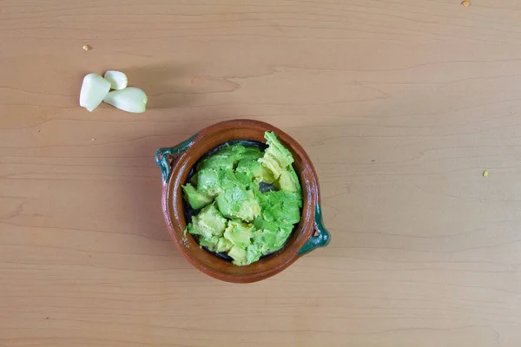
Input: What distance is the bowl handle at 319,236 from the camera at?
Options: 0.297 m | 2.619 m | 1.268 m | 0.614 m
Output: 0.614 m
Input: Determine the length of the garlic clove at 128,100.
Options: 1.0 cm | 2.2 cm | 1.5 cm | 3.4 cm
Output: 3.4 cm
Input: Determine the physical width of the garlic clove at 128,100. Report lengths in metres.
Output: 0.020 m.
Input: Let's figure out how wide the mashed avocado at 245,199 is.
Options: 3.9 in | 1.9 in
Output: 3.9 in
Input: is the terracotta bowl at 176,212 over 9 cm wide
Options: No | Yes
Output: Yes
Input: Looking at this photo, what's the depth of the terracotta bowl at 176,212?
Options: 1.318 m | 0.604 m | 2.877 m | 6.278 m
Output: 0.604 m
